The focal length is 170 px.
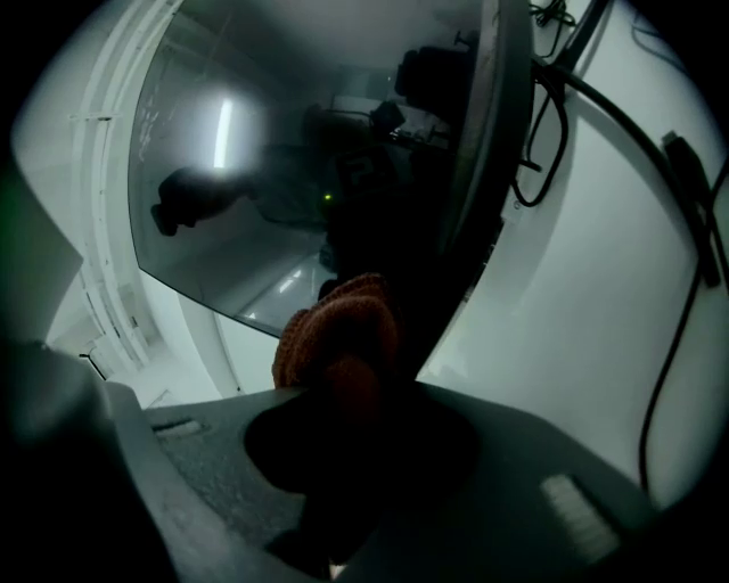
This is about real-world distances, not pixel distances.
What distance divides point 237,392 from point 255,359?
2.343 ft

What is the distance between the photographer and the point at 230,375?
0.997 metres

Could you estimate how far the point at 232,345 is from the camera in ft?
2.693

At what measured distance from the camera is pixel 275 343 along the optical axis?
27.05 inches

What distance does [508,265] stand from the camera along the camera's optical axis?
172 millimetres

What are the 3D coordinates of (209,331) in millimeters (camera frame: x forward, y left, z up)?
(778, 909, -241)

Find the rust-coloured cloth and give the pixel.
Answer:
[341, 331]

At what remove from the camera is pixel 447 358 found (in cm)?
24.8

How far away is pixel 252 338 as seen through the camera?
0.727 meters

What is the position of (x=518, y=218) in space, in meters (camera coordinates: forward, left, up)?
(0.161, -0.189, 0.089)

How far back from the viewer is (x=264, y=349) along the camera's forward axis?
0.729 metres

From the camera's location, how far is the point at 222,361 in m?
0.910
